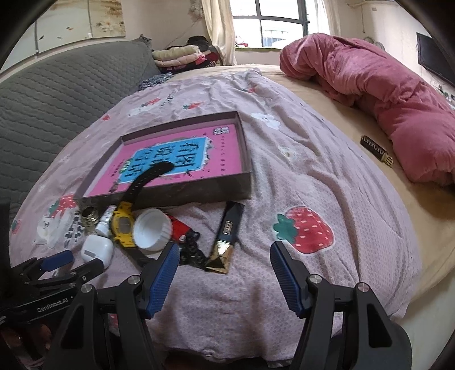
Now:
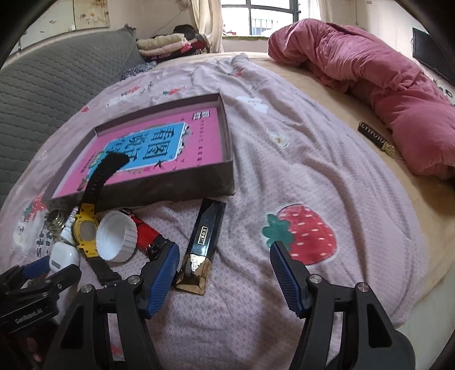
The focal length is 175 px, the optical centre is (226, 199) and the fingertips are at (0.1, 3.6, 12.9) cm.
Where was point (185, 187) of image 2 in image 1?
[212, 192]
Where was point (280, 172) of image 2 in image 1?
[288, 181]
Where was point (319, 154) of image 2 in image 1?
[322, 166]
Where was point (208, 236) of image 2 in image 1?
[232, 228]
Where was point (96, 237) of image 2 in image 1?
[133, 230]
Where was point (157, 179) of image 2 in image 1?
[187, 185]
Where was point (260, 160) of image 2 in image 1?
[272, 171]
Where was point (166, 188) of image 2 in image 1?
[195, 193]
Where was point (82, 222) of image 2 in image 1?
[119, 217]
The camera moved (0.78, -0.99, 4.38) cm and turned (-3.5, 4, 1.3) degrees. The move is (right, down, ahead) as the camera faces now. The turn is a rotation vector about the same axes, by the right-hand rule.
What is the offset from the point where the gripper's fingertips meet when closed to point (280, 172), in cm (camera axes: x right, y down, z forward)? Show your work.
Same point in image 1: (288, 181)
Lens distortion: small
With the camera's turn undone = (288, 181) rotated by (3.5, -4, -1.3) degrees = (274, 169)
Shift in x = 274 - 280 = -6 px, too small to triangulate
Depth by eye ≈ 17.2 cm
Right of the camera ≈ 5.6 cm
Down from the camera ≈ -2.7 cm
From the fingertips = (right, down, depth) - fingertips = (5.6, -2.7, 17.2) - (0.1, 3.6, 12.9) = (5.5, -6.3, 4.3) cm
Would closing now pinch that exact spot? no
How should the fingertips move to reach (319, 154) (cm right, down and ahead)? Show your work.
Same point in image 1: (322, 166)
Lens distortion: too large to triangulate
Depth by eye ≈ 20.2 cm
Right of the camera ≈ 12.3 cm
Down from the camera ≈ -6.0 cm
From the fingertips = (right, down, depth) - fingertips = (12.3, -6.0, 20.2) - (0.1, 3.6, 12.9) = (12.2, -9.6, 7.3) cm
Would closing now pinch that exact spot? no
